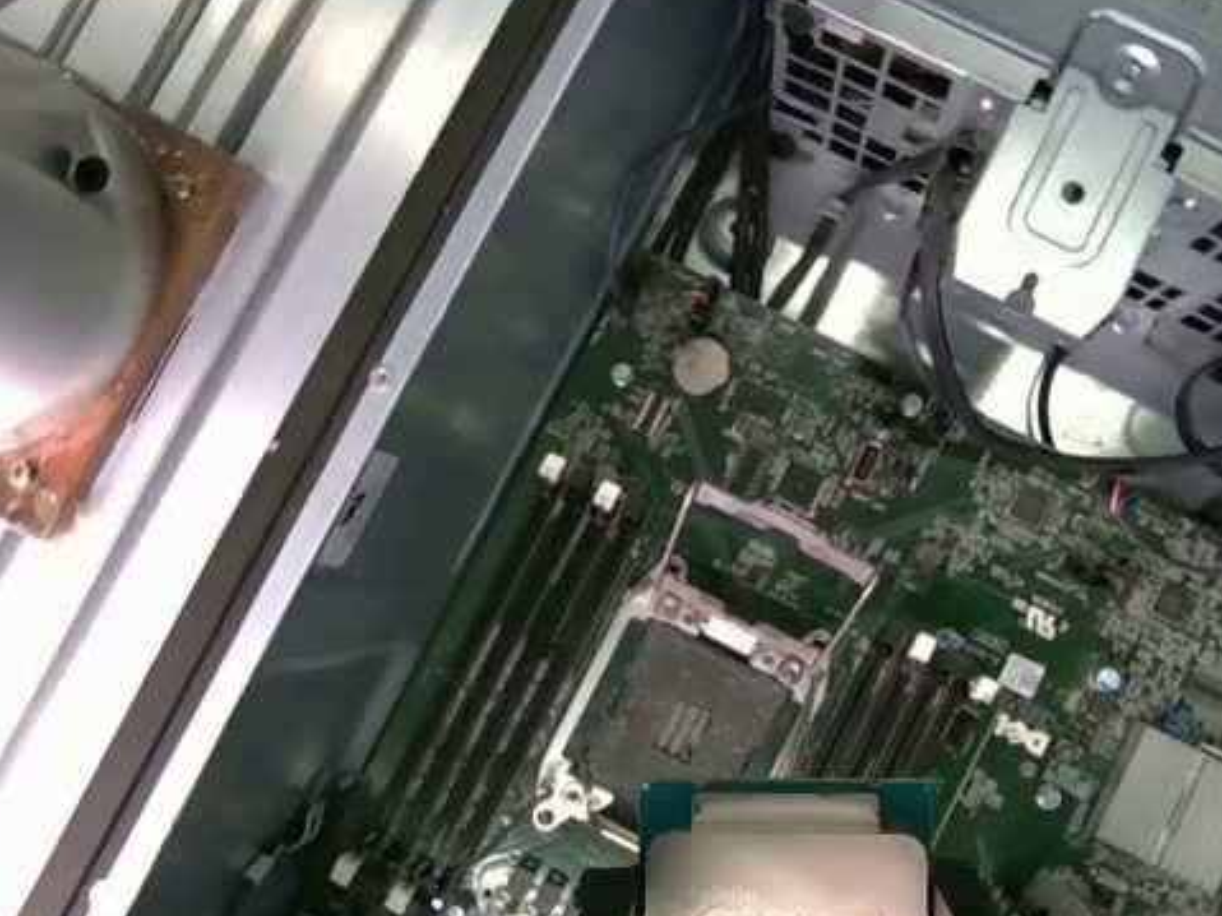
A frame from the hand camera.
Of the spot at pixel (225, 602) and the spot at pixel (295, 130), the spot at pixel (225, 602) is higher.
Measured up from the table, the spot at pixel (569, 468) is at 2.4 centimeters.
